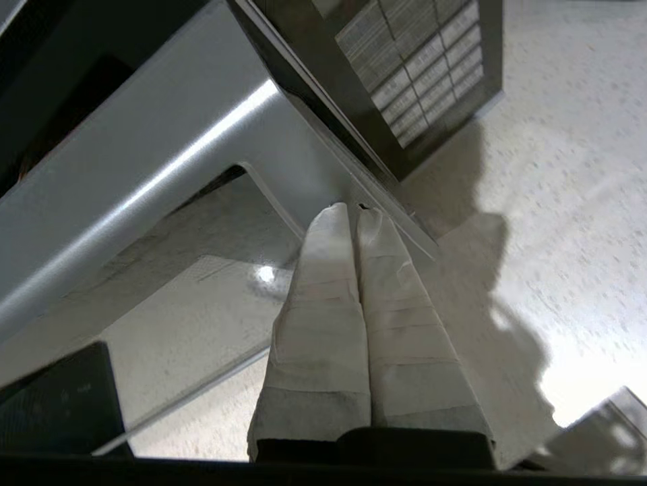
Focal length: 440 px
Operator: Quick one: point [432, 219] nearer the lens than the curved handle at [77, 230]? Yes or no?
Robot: no
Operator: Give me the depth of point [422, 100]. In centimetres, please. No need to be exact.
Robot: Roughly 26 cm.
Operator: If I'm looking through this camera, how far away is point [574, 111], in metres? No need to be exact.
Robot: Roughly 0.31 m from the viewpoint.
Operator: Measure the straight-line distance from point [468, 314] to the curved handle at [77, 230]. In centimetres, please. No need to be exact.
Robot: Best guess: 27 cm.
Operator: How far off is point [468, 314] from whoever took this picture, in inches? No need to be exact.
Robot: 13 in from the camera.
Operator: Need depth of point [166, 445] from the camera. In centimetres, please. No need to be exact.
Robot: About 42 cm from the camera.
